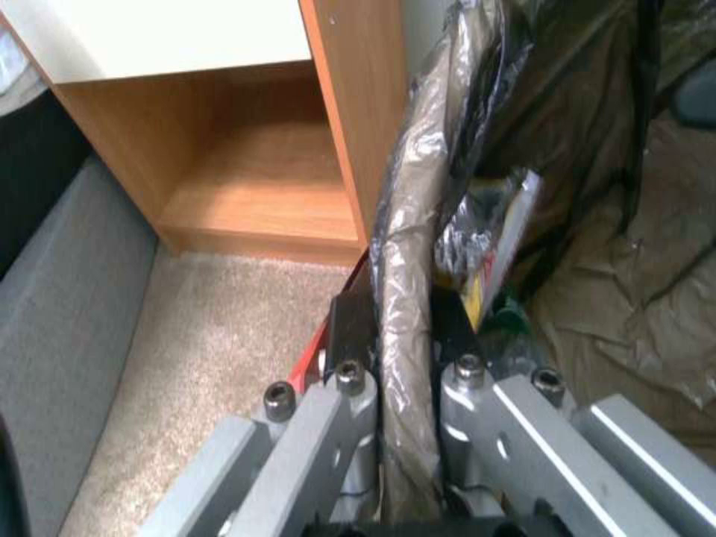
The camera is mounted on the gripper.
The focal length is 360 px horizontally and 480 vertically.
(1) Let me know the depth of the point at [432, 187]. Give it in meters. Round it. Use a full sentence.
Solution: In this image, the depth of the point at [432, 187] is roughly 0.11 m.
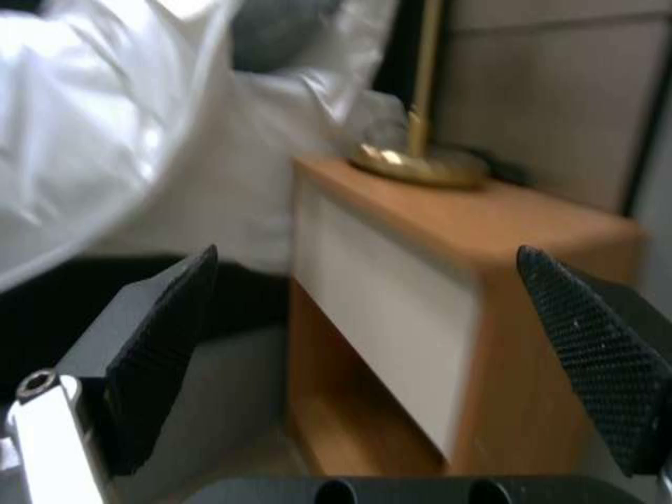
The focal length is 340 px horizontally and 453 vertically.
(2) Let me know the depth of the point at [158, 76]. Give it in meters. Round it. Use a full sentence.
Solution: In this image, the depth of the point at [158, 76] is roughly 0.31 m.
